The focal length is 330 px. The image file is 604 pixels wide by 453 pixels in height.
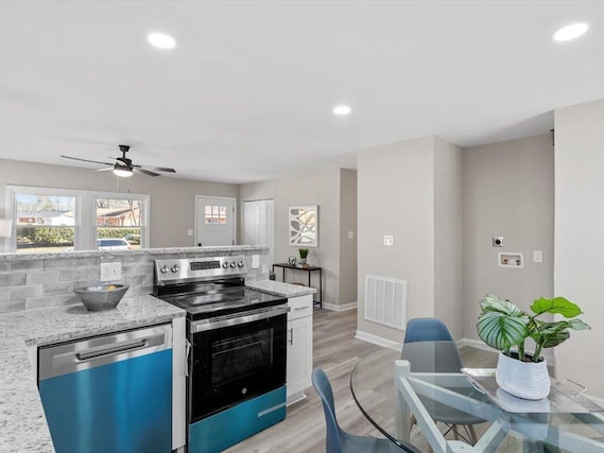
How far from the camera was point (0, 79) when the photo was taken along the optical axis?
2348 mm

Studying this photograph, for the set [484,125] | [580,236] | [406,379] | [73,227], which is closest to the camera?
[406,379]

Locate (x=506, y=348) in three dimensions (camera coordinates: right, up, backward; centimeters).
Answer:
(82, -49, -134)

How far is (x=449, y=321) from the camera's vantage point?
3840 millimetres

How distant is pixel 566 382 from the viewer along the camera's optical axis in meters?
1.63

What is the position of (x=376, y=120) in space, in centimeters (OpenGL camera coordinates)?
(71, 102, -318)

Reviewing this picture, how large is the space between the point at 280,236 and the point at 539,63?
17.0ft

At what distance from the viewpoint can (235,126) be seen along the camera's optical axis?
344cm

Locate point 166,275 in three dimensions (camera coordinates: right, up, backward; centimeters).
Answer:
(-97, -35, -235)

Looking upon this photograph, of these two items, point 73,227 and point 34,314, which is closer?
point 34,314

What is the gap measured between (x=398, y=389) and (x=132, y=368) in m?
1.40

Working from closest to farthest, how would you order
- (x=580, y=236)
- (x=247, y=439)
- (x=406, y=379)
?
(x=406, y=379)
(x=247, y=439)
(x=580, y=236)

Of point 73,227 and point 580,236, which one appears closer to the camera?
point 580,236

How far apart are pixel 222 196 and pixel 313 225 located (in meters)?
2.74

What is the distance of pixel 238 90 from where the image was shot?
2.54m

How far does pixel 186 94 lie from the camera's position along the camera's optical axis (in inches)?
104

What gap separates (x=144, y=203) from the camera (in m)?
6.55

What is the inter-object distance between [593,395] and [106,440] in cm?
236

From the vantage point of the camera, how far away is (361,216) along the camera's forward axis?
14.2 feet

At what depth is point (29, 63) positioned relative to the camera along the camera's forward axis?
2120 millimetres

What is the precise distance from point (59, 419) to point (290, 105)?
2542 mm

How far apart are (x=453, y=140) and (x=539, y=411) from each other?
315cm

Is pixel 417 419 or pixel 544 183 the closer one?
pixel 417 419
